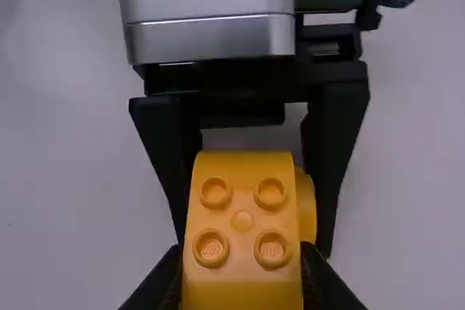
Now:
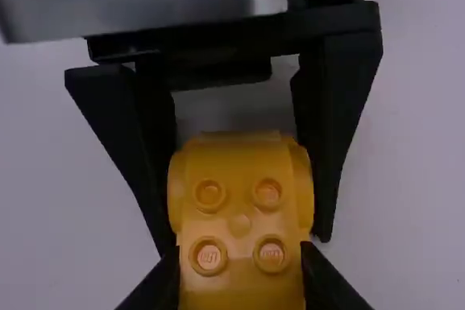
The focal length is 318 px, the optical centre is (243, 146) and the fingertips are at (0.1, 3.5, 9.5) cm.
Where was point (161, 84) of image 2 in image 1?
[195, 119]
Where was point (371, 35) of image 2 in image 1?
[361, 84]
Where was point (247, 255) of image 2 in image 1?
[247, 248]
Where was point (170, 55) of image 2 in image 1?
[206, 92]
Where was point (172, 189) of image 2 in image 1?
[190, 197]
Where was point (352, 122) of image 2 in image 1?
[347, 151]
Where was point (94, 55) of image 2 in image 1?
[149, 93]
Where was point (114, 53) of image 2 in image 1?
[162, 91]
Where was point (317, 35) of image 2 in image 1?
[320, 82]
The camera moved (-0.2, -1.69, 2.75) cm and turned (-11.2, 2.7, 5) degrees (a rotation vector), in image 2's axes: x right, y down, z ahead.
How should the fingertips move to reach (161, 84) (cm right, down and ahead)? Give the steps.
Match in image 1: (195, 119)
Lens distortion: small
Corrected for the turn = (195, 119) rotated by (11.2, -2.7, -5) degrees = (172, 59)
Disparity in y = 59 − 84 = -25 px
Pixels from centre = 59 − 146 = -87 px
Depth = (focal length × move down − pixels from centre × move ahead) ÷ disparity = (318 × (-1.69) − (-87) × 2.75) ÷ (-25) = (-537.42 − (-239.25)) ÷ (-25) = -298.17 ÷ (-25) = 11.9 cm
Right of the camera = (x − centre x) × depth ÷ focal length = (161 − 243) × 11.9 ÷ 318 = -3.1 cm
Down from the camera = (y − centre y) × depth ÷ focal length = (84 − 146) × 11.9 ÷ 318 = -2.3 cm
Offset = (right, down, depth) − fingertips = (-3.1, -2.3, 11.9) − (0.1, 3.5, 9.5) = (-3.2, -5.8, 2.4) cm
Between the fingers? no
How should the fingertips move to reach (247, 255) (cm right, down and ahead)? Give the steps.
Match in image 1: (247, 248)
Lens distortion: small
Corrected for the turn = (247, 248) rotated by (11.2, -2.7, -5) degrees = (238, 183)
Disparity in y = 183 − 255 = -72 px
Pixels from centre = 183 − 146 = 37 px
Depth = (focal length × move down − pixels from centre × move ahead) ÷ disparity = (318 × (-1.69) − 37 × 2.75) ÷ (-72) = (-537.42 − 101.75) ÷ (-72) = -639.17 ÷ (-72) = 8.9 cm
Right of the camera = (x − centre x) × depth ÷ focal length = (247 − 243) × 8.9 ÷ 318 = 0.1 cm
Down from the camera = (y − centre y) × depth ÷ focal length = (255 − 146) × 8.9 ÷ 318 = 3.1 cm
Offset = (right, down, depth) − fingertips = (0.1, 3.1, 8.9) − (0.1, 3.5, 9.5) = (0.0, -0.4, -0.6) cm
Between the fingers? yes
